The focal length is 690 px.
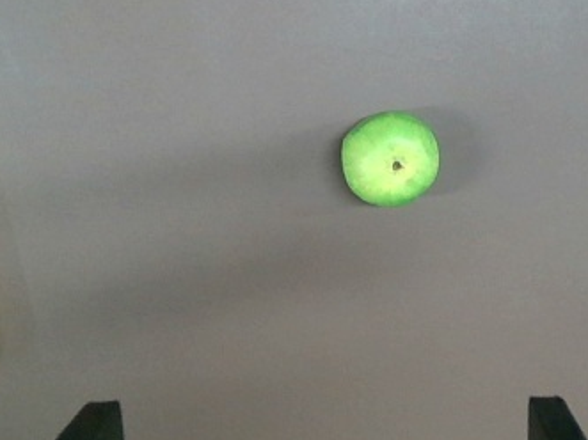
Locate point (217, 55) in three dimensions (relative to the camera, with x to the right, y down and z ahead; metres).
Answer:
(-0.064, -0.139, 0.582)

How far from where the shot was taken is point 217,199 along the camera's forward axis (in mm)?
616

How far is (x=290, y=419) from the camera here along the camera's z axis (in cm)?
66.4

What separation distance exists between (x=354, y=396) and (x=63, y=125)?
35.7 centimetres

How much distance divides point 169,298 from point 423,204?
0.245 meters

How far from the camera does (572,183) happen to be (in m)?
0.574

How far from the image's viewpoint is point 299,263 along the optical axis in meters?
0.623

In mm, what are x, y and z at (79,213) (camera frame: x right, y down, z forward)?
(-188, -7, 634)

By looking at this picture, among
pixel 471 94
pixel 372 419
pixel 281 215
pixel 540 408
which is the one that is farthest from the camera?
pixel 372 419

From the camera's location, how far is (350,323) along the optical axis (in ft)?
2.075

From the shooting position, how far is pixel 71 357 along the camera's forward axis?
672 mm

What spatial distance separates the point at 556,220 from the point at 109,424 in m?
0.513

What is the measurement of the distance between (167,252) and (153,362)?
0.108 metres

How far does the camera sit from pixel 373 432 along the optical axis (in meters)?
0.658

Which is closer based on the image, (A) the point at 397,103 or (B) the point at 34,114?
(A) the point at 397,103

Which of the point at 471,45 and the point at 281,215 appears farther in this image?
the point at 281,215

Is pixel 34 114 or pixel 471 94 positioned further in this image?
pixel 34 114

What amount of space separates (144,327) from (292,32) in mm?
299

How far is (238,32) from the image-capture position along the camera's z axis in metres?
0.575

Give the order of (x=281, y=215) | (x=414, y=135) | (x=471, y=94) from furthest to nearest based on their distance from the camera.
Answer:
(x=281, y=215)
(x=471, y=94)
(x=414, y=135)

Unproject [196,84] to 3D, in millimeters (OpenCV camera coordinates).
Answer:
(-82, -116, 591)

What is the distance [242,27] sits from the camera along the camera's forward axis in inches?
22.57

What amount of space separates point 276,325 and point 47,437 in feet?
0.817
